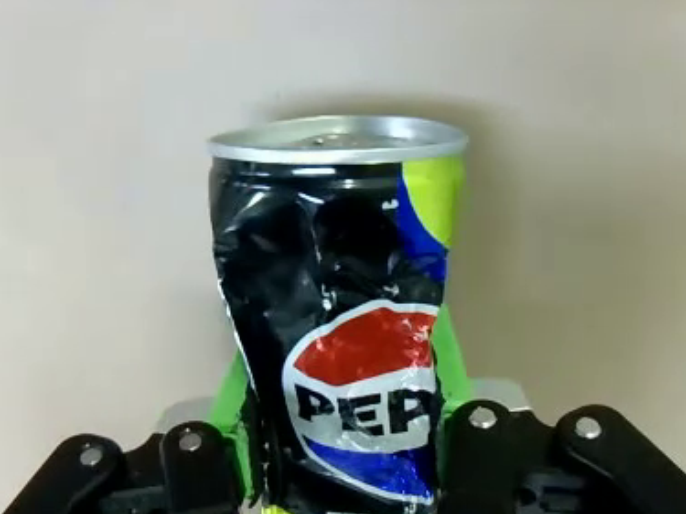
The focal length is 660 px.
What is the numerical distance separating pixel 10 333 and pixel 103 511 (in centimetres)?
11.8

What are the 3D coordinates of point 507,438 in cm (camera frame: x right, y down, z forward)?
(2.8, 3.1, 10.7)

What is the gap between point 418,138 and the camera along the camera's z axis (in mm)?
125

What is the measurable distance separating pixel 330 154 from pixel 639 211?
0.087 meters

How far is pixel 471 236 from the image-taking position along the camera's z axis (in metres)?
0.163

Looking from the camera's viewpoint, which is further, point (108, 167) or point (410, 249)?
point (108, 167)

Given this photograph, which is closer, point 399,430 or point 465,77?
point 399,430

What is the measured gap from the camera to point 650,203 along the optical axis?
0.154m

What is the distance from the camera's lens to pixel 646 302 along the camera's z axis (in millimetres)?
162

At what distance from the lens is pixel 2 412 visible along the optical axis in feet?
0.674

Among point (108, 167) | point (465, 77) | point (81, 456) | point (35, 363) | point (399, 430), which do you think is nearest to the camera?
point (81, 456)

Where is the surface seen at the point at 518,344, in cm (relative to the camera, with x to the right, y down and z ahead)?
(4.6, 2.4, 17.1)

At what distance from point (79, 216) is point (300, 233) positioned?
9.0 cm

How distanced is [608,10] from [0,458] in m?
0.240

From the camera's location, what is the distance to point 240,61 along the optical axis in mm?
155

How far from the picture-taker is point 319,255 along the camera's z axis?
0.383ft

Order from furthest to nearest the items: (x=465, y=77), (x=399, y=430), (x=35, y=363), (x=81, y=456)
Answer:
(x=35, y=363), (x=465, y=77), (x=399, y=430), (x=81, y=456)

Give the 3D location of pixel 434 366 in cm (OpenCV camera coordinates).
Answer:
(1.7, 2.1, 12.3)

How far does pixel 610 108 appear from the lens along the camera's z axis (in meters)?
0.147

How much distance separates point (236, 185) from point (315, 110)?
0.159 feet

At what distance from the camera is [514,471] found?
0.099 m

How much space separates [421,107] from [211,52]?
0.053 m
